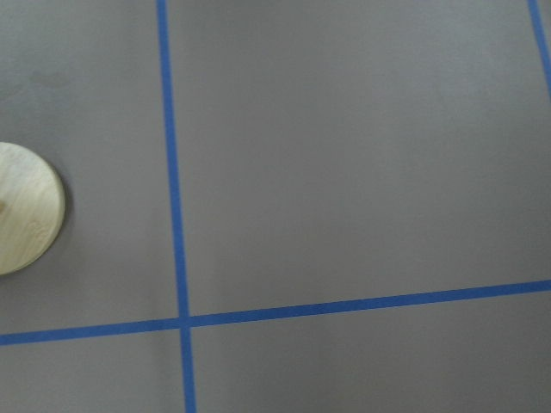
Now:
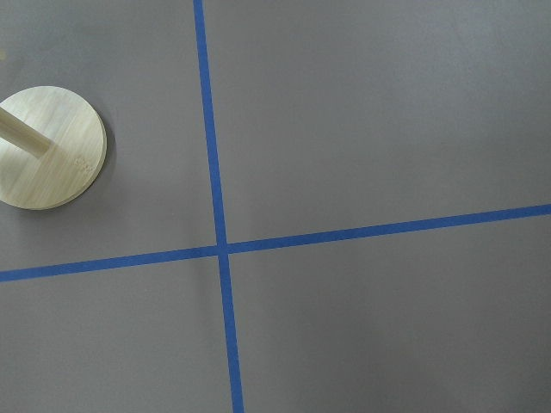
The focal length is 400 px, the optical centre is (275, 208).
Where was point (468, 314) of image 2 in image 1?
[488, 402]
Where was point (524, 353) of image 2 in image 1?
out of view
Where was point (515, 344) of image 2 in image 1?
out of view
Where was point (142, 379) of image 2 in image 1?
out of view
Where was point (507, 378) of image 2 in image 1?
out of view
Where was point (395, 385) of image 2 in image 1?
out of view
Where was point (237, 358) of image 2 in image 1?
out of view
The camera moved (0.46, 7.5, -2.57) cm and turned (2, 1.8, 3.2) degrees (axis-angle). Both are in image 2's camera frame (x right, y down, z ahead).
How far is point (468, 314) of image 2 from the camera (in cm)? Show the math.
Same point in image 1: (488, 402)
Lens distortion: small
With the camera's turn undone = (488, 402) rotated by (-2, -1.8, -3.2) degrees = (486, 404)
Shift in y = 404 - 314 = 90 px
Pixels from centre = 404 - 208 = 196 px
Depth = (focal length * move down - pixels from centre * move ahead) / shift = (400 * 7.5 - 196 * (-2.57)) / 90 = (3000 - (-503.72)) / 90 = 3503.72 / 90 = 38.9 cm
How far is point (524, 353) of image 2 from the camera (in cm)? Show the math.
Same point in image 1: out of view, so can't triangulate
Estimated depth: about 38.1 cm
